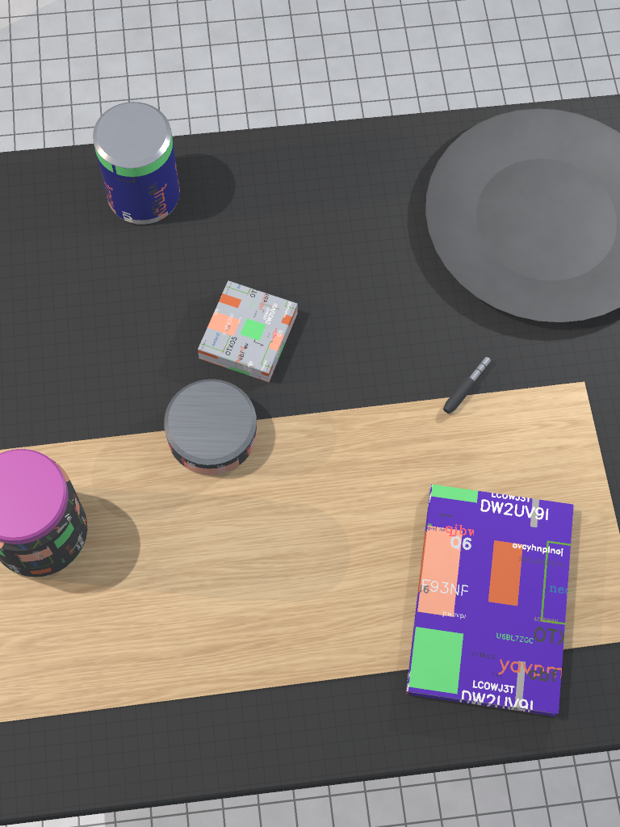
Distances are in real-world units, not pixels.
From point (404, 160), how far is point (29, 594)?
57.8 centimetres

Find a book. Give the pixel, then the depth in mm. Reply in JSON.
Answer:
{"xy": [492, 601], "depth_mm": 1163}

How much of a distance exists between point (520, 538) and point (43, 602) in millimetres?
432

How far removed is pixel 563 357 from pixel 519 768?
675 millimetres

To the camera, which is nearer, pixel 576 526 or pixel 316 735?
pixel 316 735

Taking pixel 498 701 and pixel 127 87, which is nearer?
pixel 498 701

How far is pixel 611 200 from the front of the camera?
4.384ft

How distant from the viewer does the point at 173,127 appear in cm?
208.0

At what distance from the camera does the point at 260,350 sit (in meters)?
1.247

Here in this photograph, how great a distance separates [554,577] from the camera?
1172 millimetres

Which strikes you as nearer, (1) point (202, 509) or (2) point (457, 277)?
(1) point (202, 509)

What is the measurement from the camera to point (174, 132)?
81.74 inches

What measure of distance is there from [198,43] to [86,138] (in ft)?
0.829

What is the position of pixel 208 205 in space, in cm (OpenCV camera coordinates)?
(-10.3, -21.1, 133.3)

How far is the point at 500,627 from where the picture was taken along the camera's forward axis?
3.786 feet

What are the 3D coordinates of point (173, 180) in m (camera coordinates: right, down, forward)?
(-0.134, -0.229, 1.288)

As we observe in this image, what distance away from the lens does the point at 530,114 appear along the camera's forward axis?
136.1cm

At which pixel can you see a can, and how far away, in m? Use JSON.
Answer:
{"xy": [211, 426], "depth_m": 1.200}

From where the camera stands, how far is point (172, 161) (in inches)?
49.78
